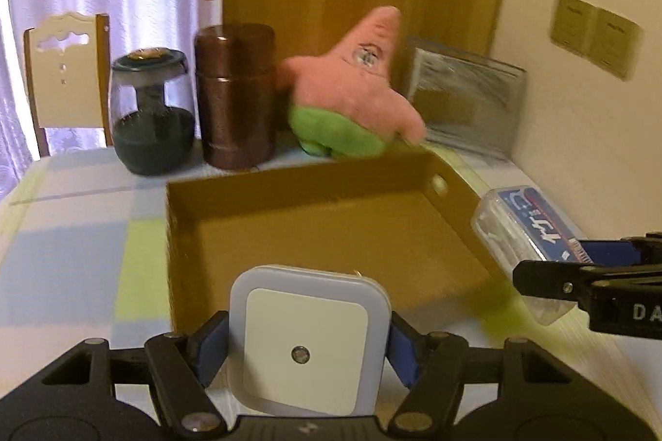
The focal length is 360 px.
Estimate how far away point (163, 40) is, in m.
1.149
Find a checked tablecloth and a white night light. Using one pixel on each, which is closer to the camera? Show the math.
Checked tablecloth: at (75, 252), depth ~ 35.5 cm
White night light: at (307, 342), depth ~ 12.2 cm
Depths: 12.2 < 35.5
Closer to the camera: white night light
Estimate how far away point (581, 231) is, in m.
0.455
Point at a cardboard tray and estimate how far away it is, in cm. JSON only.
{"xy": [318, 208], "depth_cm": 44.2}
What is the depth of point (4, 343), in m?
0.252
